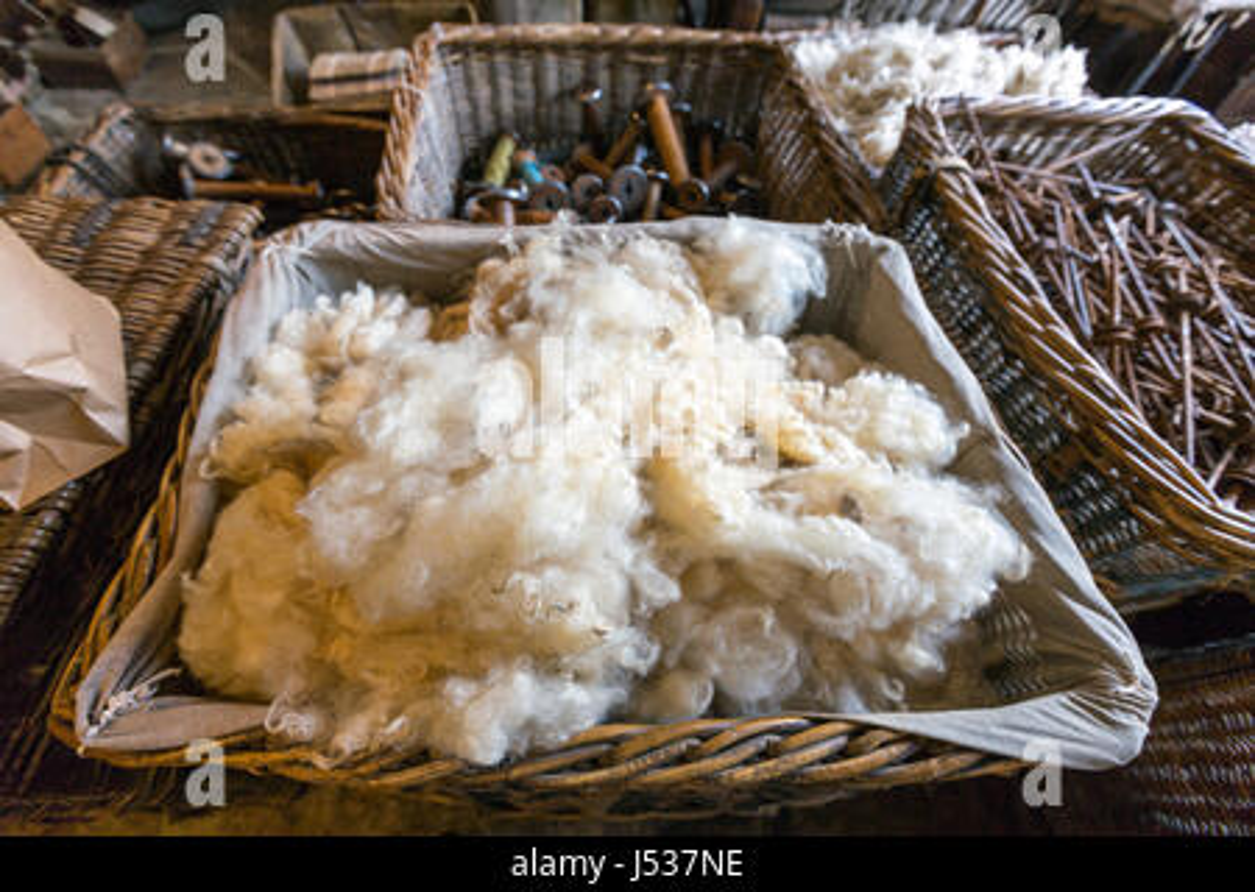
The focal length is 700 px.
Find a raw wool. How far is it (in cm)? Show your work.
Pixel: (581, 505)
Edge pixels: (213, 539), (991, 497)
Span in pixels = sqrt((991 - 213)^2 + (539 - 497)^2) = 779 px
Real span ≈ 48.0 cm
Depth = focal length * real span / span in pixels = 700 * 48.0 / 779 = 43.1 cm
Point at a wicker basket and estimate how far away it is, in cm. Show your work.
Pixel: (603, 748)
Edge pixels: (118, 581), (1147, 706)
Span in pixels = sqrt((1147 - 118)^2 + (706 - 581)^2) = 1037 px
Real span ≈ 55.8 cm
Depth = focal length * real span / span in pixels = 700 * 55.8 / 1037 = 37.7 cm
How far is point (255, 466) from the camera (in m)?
0.49
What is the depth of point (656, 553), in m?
0.43
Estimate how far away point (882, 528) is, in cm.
42.6
